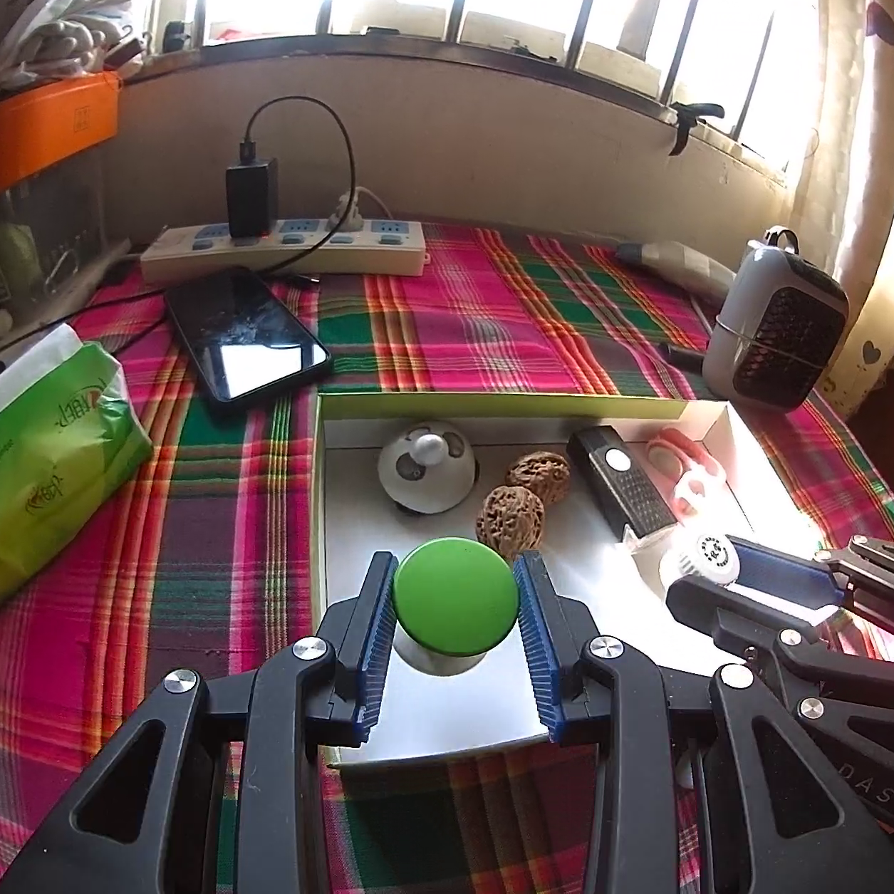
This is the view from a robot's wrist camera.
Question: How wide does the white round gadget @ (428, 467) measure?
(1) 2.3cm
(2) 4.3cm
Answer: (2) 4.3cm

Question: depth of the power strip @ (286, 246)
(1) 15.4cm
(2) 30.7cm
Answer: (2) 30.7cm

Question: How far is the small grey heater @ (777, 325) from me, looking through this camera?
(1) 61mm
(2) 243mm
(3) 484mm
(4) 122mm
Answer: (2) 243mm

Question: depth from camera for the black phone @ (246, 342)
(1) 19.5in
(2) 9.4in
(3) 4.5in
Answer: (2) 9.4in

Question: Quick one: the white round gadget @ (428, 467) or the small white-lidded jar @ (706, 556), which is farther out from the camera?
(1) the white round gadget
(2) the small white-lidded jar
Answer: (1) the white round gadget

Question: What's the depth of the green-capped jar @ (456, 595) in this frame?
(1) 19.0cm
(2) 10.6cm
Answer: (2) 10.6cm

